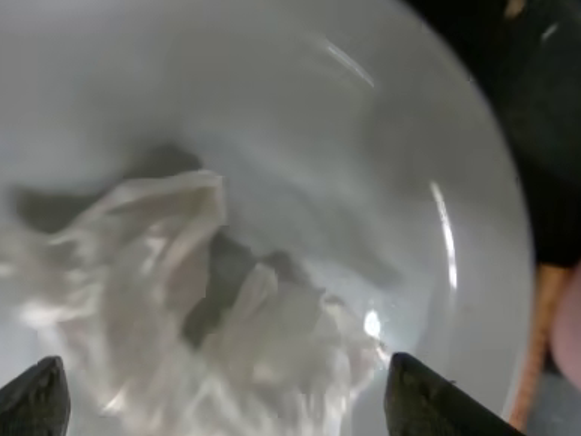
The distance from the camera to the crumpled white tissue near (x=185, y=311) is 5 inches.
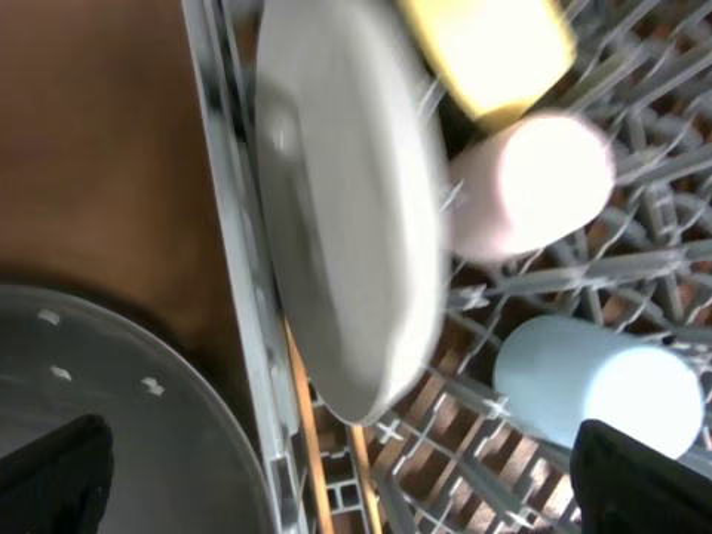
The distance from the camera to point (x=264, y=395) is 9 inches.
